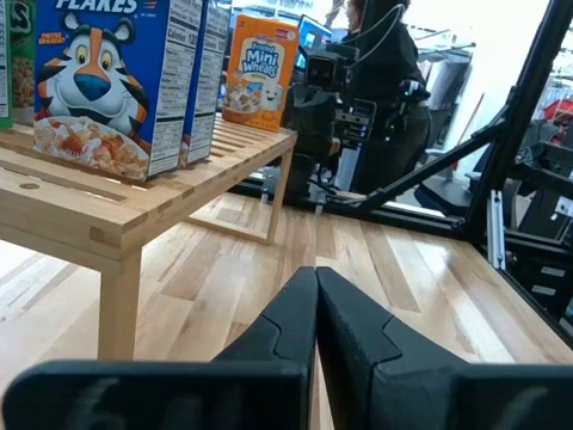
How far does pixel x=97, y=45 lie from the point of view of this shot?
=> 19.7 centimetres.
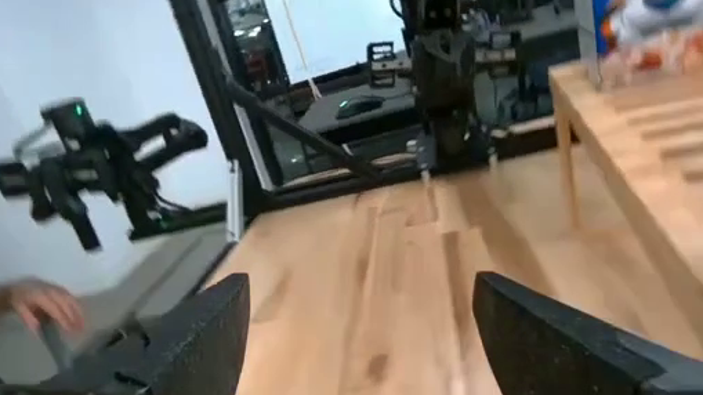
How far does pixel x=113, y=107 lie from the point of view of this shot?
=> 235.5 centimetres.
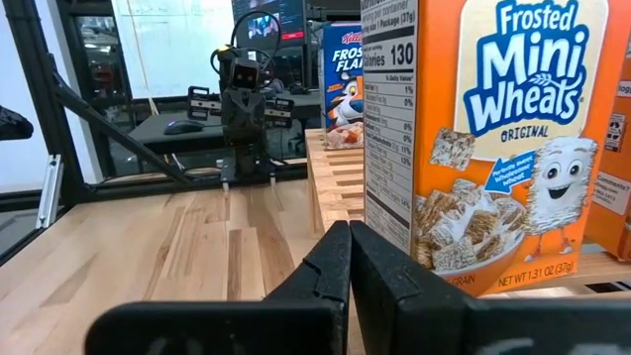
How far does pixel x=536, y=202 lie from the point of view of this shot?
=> 10.7 centimetres.
